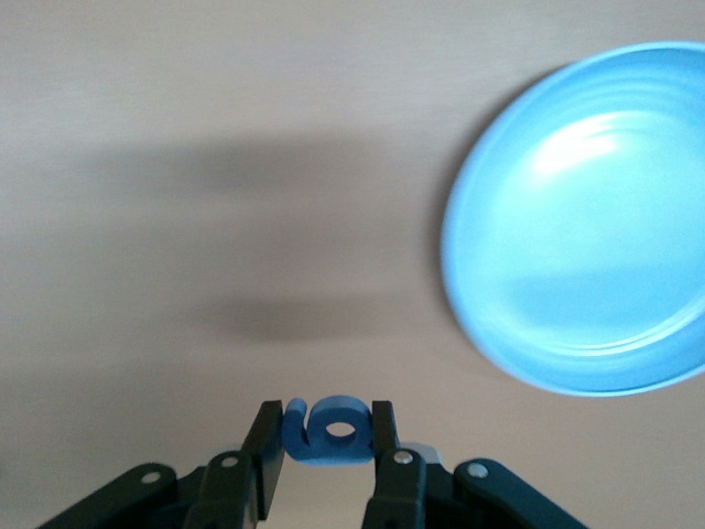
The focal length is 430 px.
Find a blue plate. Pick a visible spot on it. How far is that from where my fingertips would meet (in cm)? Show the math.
Where the fingertips would meet: at (326, 421), depth ≈ 16.4 cm
Blue plate: at (574, 236), depth ≈ 25.3 cm
Ahead = object depth - fingertip depth = 25.3 - 16.4 = 8.9 cm
Right of the fingertips ≈ 14.2 cm
Down from the fingertips ≈ -7.8 cm
Distance = √(ahead² + right² + down²) = √(8.9² + 14.2² + (-7.8)²) = 18.5 cm
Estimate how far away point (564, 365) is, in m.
0.27
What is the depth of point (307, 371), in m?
0.29
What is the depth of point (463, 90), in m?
0.23
